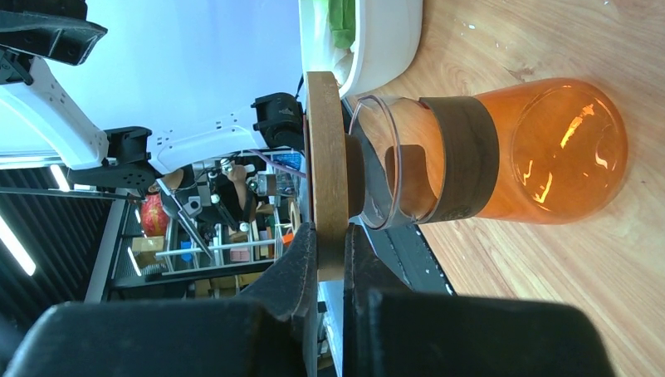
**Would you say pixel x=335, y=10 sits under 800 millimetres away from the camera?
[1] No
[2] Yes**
[2] Yes

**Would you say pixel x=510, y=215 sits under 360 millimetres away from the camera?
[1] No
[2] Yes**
[2] Yes

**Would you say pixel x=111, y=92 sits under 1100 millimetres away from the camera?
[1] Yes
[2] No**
[1] Yes

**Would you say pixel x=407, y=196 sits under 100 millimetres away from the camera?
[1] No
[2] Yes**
[1] No

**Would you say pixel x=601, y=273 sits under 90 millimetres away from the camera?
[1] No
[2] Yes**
[1] No

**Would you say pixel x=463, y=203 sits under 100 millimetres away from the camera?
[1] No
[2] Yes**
[1] No

